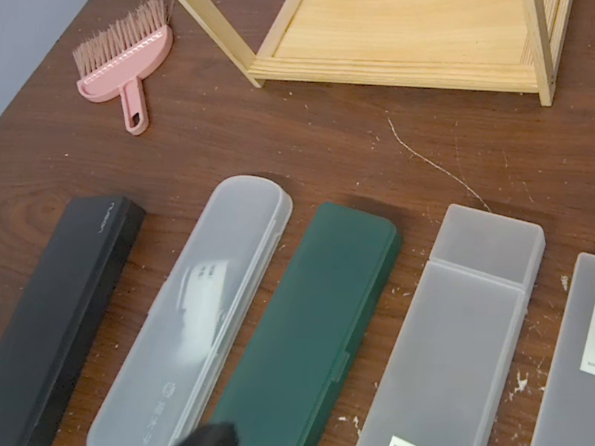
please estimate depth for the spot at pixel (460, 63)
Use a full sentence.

In camera coordinates, the spot at pixel (460, 63) has a depth of 389 mm.

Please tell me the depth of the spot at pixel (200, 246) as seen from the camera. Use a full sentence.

The photo places the spot at pixel (200, 246) at a depth of 476 mm.

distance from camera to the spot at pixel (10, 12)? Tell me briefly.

The spot at pixel (10, 12) sits 806 mm from the camera.

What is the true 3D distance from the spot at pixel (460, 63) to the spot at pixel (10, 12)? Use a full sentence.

Measured in 3D, the distance from the spot at pixel (460, 63) to the spot at pixel (10, 12) is 674 mm.

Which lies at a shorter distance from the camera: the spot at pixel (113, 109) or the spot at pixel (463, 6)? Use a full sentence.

In the depth comparison of the spot at pixel (113, 109) and the spot at pixel (463, 6), the closer one is the spot at pixel (463, 6).

